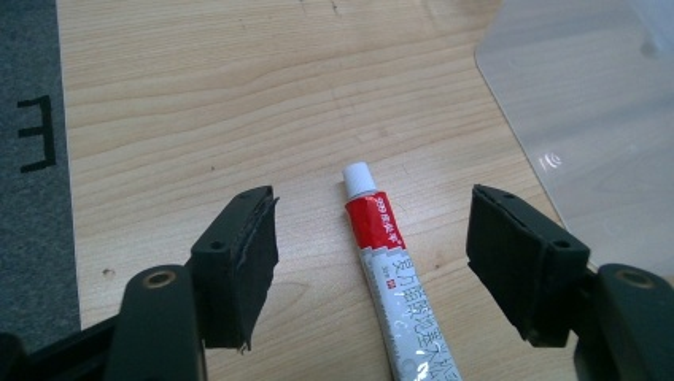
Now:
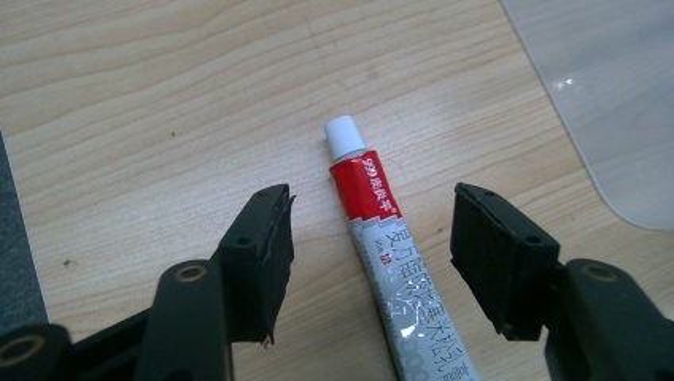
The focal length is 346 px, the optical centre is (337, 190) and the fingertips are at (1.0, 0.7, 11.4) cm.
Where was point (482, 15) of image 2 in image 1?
[472, 93]
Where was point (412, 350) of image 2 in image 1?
[412, 370]
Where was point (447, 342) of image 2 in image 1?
[444, 365]
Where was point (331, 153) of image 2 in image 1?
[347, 192]
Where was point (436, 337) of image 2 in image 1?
[434, 360]
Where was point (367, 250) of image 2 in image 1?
[375, 275]
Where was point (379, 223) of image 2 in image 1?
[386, 252]
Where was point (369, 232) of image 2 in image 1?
[377, 260]
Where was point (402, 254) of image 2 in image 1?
[406, 281]
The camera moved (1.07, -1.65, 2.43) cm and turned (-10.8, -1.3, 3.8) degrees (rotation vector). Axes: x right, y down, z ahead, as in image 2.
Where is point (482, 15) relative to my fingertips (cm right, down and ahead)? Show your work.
Same point in image 1: (472, 93)
Lens distortion: small
With the camera's turn undone = (472, 93) rotated by (10.8, 1.3, -3.8) degrees = (483, 6)
Disparity in y = 6 - 15 = -9 px, too small to triangulate
Estimated depth ≈ 18.1 cm
Right of the camera ≈ 7.7 cm
Down from the camera ≈ -9.3 cm
Offset = (right, down, depth) - fingertips = (7.7, -9.3, 18.1) - (1.0, 0.7, 11.4) = (6.7, -10.0, 6.7) cm
Between the fingers? no
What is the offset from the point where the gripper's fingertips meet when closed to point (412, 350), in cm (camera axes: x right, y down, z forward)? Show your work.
Same point in image 1: (412, 370)
Lens distortion: small
With the camera's turn undone = (412, 370) rotated by (10.8, 1.3, -3.8) degrees = (423, 289)
Disparity in y = 289 - 350 = -61 px
Pixels from centre = 289 - 190 = 99 px
Depth = (focal length × move down - pixels from centre × move ahead) / disparity = (346 × (-1.65) - 99 × 2.43) / (-61) = (-570.9 - 240.57) / (-61) = -811.47 / (-61) = 13.3 cm
Right of the camera = (x - centre x) × depth / focal length = (412 - 337) × 13.3 / 346 = 2.9 cm
Down from the camera = (y - centre y) × depth / focal length = (350 - 190) × 13.3 / 346 = 6.2 cm
Offset = (right, down, depth) - fingertips = (2.9, 6.2, 13.3) - (1.0, 0.7, 11.4) = (1.9, 5.5, 1.9) cm
Between the fingers? no
